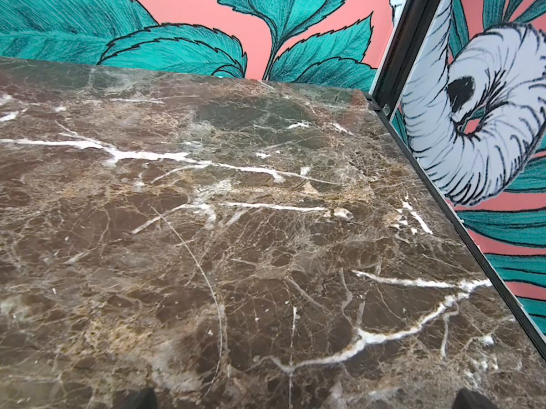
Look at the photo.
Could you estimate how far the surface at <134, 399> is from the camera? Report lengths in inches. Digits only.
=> 3.3
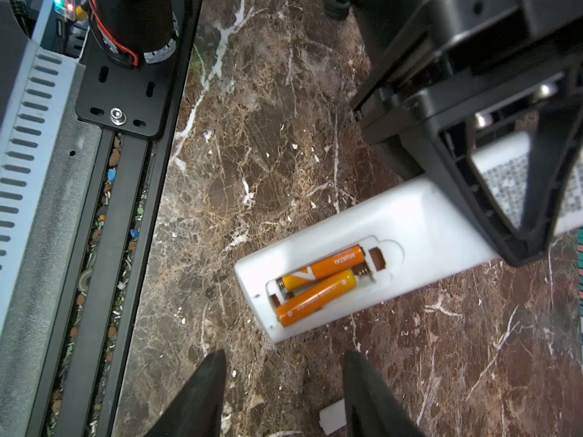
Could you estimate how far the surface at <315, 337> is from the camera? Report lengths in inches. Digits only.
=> 10.9
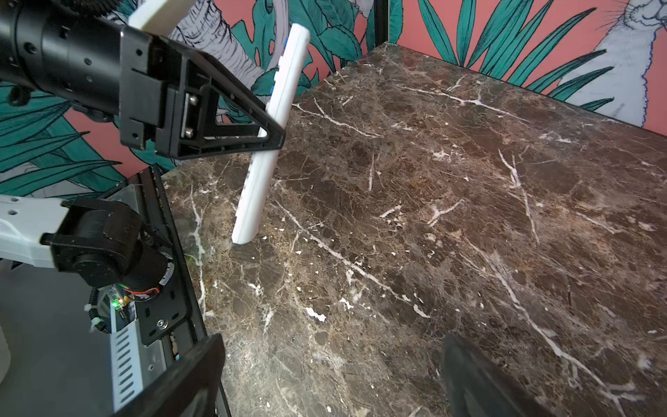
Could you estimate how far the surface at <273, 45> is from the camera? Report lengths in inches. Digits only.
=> 22.7
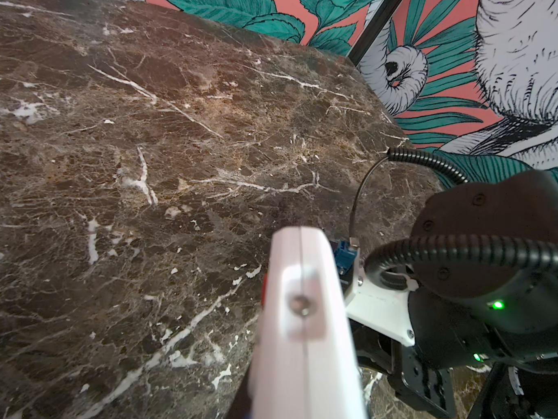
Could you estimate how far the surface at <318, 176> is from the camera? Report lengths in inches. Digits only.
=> 17.0
